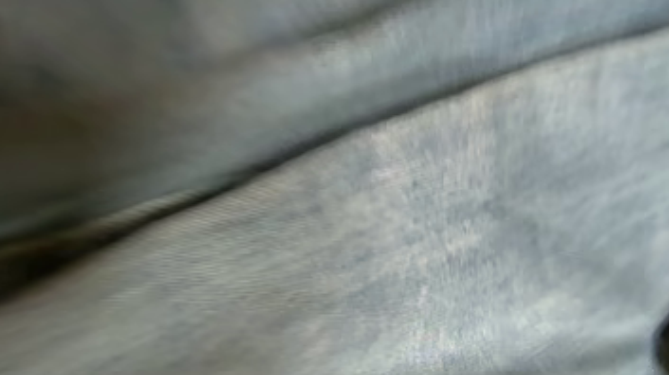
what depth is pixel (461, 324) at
8.0 in
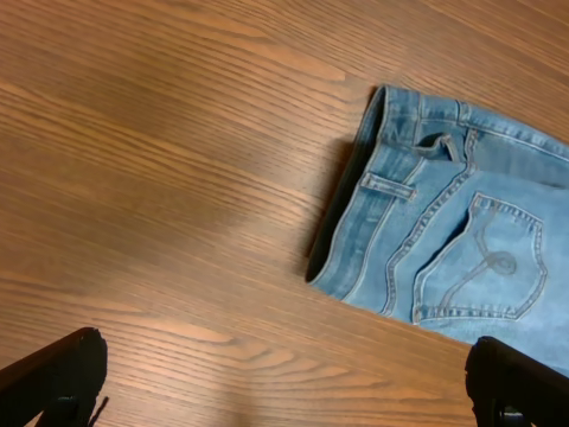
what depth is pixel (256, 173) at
14.6 in
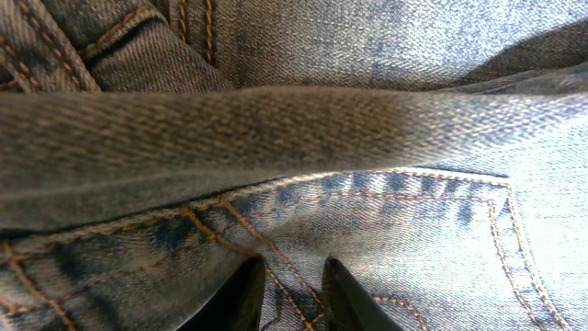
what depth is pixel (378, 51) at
3.3 in
